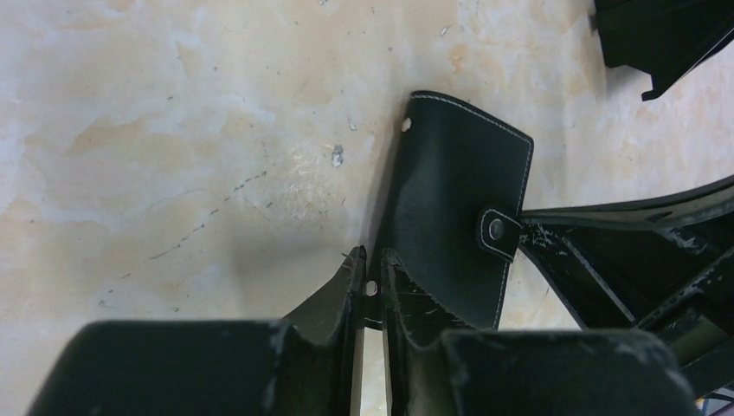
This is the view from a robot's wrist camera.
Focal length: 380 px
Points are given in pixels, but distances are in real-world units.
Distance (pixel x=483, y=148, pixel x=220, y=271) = 5.1 inches
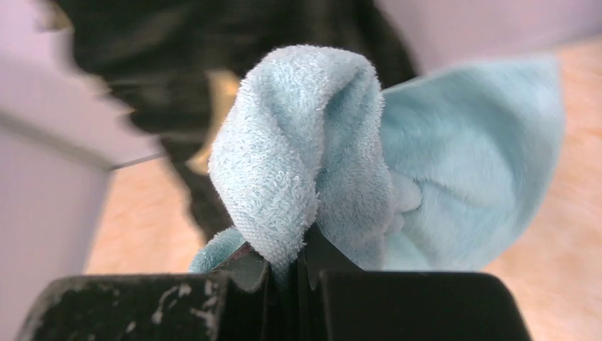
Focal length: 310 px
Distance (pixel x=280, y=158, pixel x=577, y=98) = 21.1 inches
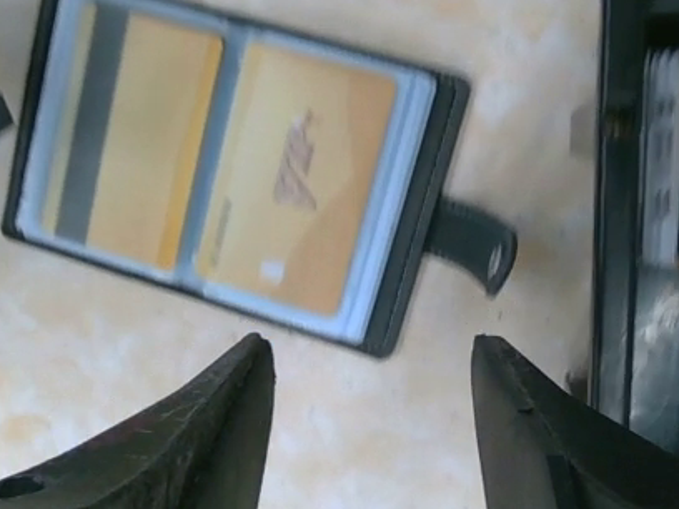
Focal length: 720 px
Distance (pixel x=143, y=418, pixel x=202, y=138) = 6.6 inches
